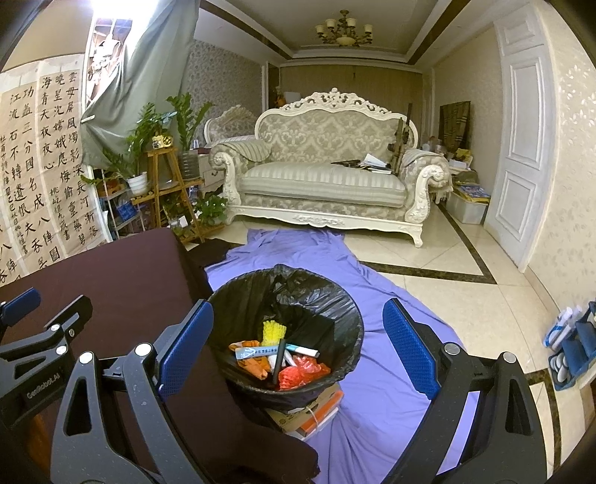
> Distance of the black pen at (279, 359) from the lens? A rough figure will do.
40 centimeters.
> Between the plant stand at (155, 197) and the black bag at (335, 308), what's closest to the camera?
The black bag.
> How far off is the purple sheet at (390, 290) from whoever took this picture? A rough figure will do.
118 centimeters.
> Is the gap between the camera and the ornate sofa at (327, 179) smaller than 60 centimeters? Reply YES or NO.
NO.
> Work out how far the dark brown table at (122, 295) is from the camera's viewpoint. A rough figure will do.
28 centimeters.
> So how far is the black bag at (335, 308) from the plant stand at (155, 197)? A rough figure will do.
141 centimeters.
